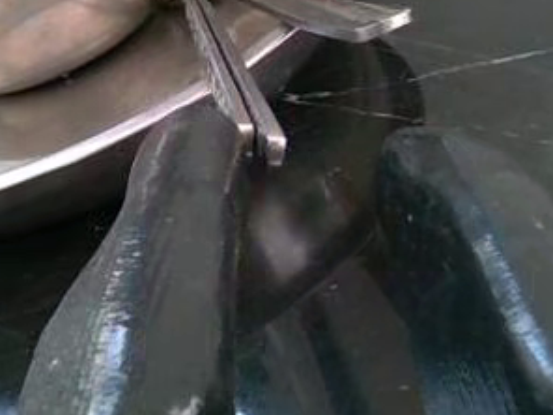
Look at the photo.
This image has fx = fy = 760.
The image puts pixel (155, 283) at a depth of 2.6 in.
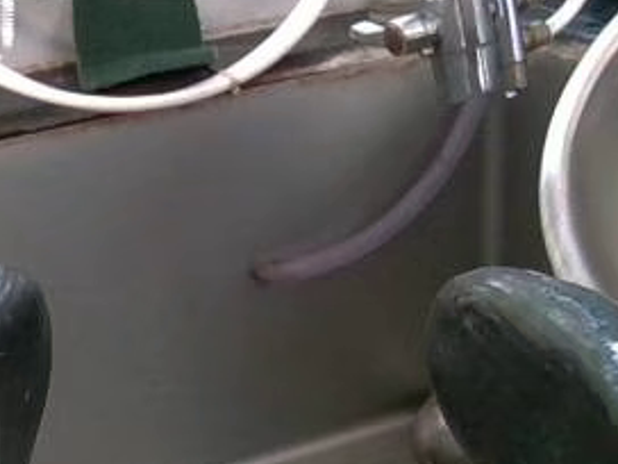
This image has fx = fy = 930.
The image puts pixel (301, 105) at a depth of 17.1 in.
